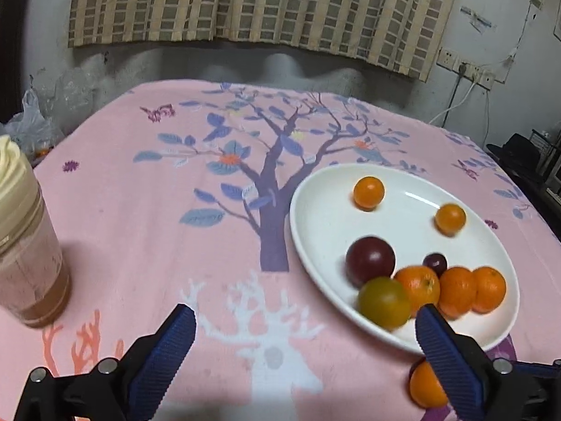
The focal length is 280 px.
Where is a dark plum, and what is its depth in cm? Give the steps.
Pixel: (371, 260)
Opposite edges: (345, 269), (393, 250)
Span in the image = √((393 − 345)² + (269 − 250)²) = 52 px
True span ≈ 4.1 cm
Distance = focal length × true span / span in the image = 280 × 4.1 / 52 = 22.1 cm
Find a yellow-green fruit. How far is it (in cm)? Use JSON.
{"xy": [384, 301], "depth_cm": 18.0}
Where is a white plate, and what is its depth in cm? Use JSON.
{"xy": [323, 223], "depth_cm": 27.8}
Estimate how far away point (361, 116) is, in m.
0.554
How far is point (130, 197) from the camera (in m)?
0.250
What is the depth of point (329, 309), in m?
0.213
